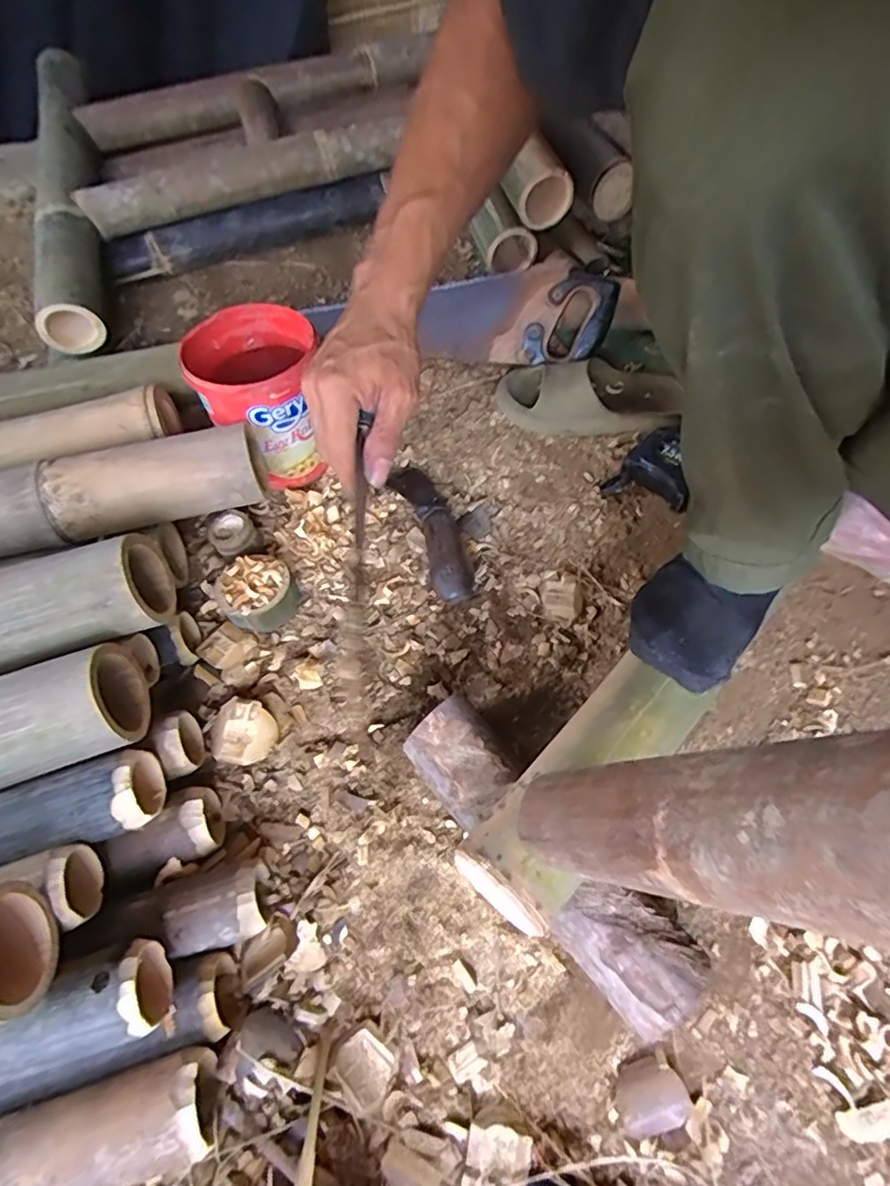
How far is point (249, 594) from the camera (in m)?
0.582
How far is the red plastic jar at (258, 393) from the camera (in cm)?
67.2
